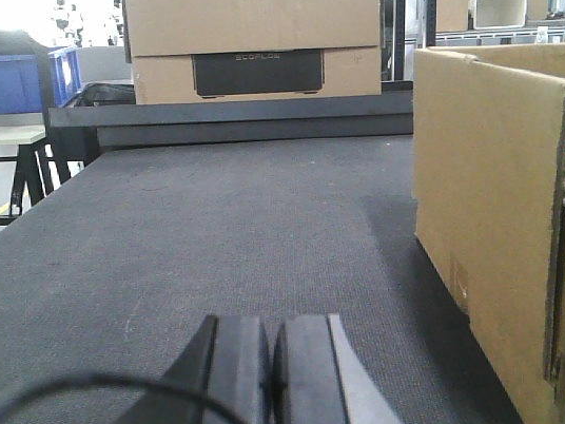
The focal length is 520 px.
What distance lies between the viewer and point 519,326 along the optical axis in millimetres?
296

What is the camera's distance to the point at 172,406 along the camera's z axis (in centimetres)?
7.5

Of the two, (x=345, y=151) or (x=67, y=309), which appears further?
(x=345, y=151)

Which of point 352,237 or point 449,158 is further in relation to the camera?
point 352,237

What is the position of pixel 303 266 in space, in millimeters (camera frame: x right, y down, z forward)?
(20, 53, 510)

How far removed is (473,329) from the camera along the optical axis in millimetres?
388

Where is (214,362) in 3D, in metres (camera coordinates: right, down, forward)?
(-0.011, 0.025, 0.088)

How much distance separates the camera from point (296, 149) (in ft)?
3.104

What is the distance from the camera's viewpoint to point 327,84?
1017 millimetres

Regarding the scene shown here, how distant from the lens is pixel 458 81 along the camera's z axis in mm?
363

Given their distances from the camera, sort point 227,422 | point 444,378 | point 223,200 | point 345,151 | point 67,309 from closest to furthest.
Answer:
point 227,422 < point 444,378 < point 67,309 < point 223,200 < point 345,151

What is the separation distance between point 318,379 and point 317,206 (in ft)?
1.913

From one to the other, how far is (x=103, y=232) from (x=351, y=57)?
1.997 ft

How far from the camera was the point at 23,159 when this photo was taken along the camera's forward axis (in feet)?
4.734

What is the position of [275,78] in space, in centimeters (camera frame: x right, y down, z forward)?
(-1.3, -26.0, 101.0)

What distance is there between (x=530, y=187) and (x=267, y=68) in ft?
2.635

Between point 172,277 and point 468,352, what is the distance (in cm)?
26.8

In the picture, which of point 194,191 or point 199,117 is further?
point 199,117

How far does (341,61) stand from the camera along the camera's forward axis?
3.296 ft

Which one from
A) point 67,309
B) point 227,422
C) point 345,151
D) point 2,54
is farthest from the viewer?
point 2,54

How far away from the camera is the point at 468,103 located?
346mm

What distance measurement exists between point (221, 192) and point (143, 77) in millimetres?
392

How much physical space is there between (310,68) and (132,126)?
0.369 metres
